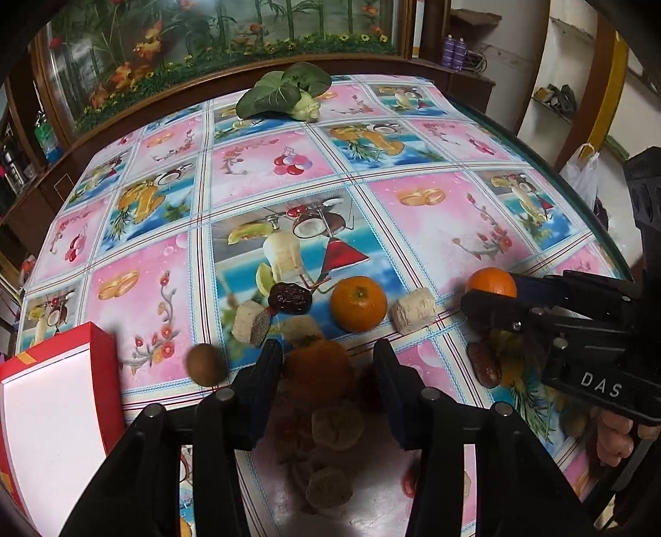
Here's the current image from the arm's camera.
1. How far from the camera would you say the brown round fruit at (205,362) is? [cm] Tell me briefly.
From the viewpoint of this photo, the brown round fruit at (205,362) is 12.3 centimeters away.
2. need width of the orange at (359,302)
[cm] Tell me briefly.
Measured across, the orange at (359,302) comes to 3.1 centimeters.
